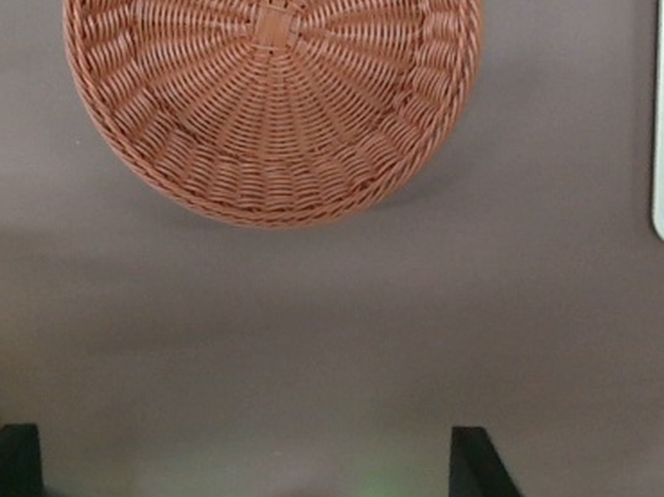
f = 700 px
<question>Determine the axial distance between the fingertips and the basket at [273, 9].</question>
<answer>roughly 38.4 centimetres</answer>
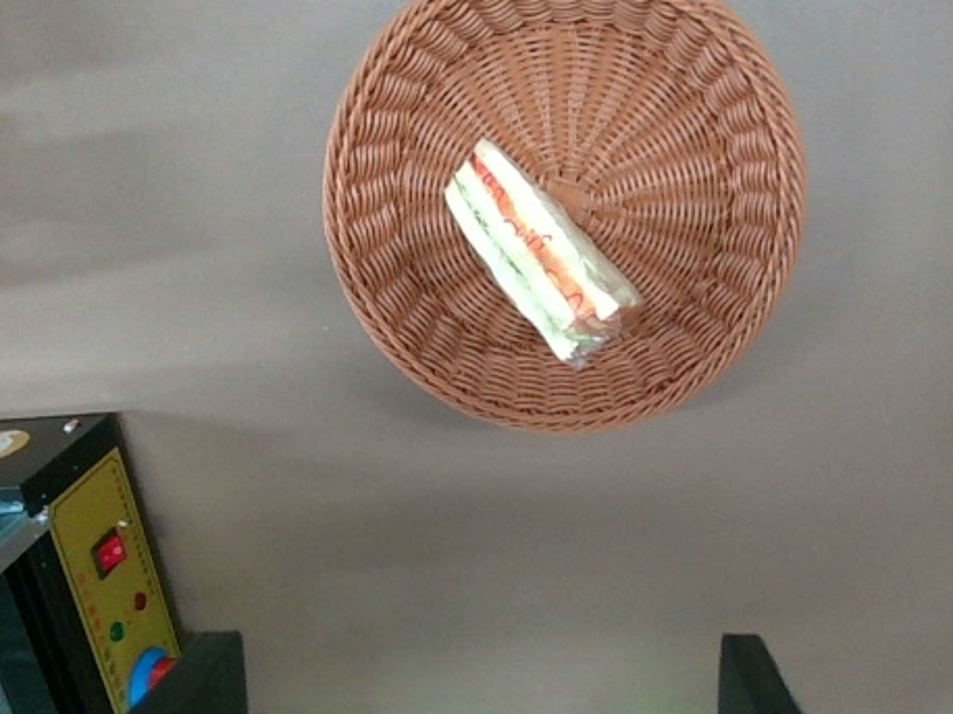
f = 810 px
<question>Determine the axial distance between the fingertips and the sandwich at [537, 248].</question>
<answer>roughly 31.8 centimetres</answer>
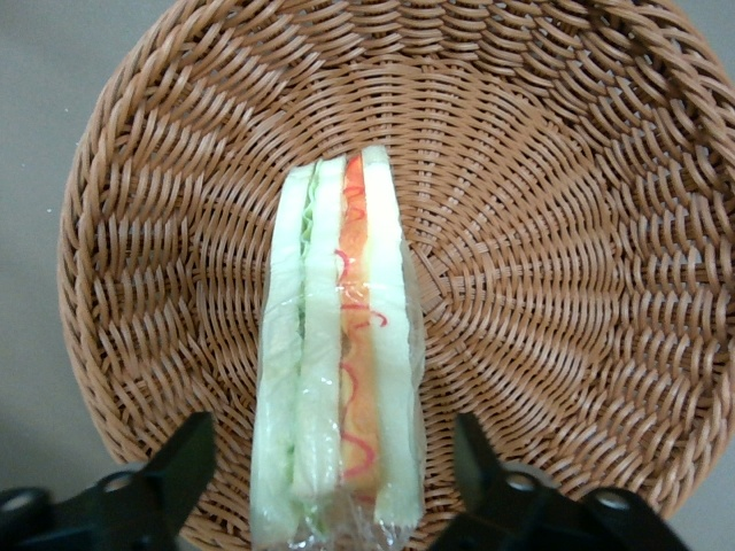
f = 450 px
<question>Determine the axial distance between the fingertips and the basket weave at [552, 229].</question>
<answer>roughly 6.6 centimetres</answer>
